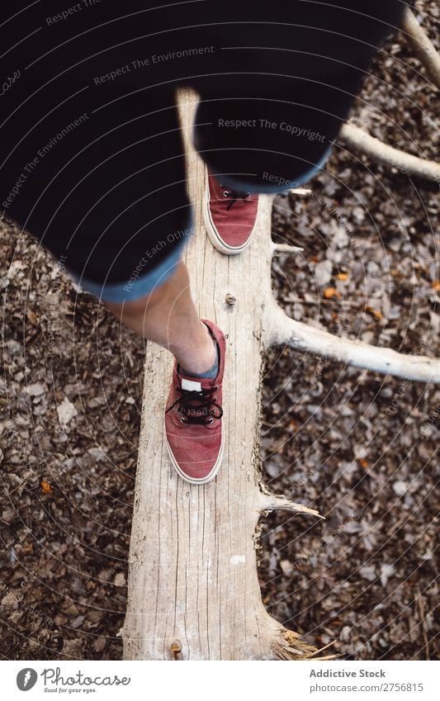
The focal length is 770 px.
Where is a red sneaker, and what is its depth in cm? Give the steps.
Pixel: (196, 421)
Endpoints: (191, 484), (205, 319)
Size in the image = sqrt((205 - 191)^2 + (484 - 319)^2) = 166 px
Real size: about 28.0 cm
Distance from the camera = focal length * real size / size in the image = 770 * 28.0 / 166 = 129.9 cm
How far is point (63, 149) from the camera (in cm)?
98.6
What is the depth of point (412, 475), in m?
1.719
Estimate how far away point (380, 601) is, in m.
1.640
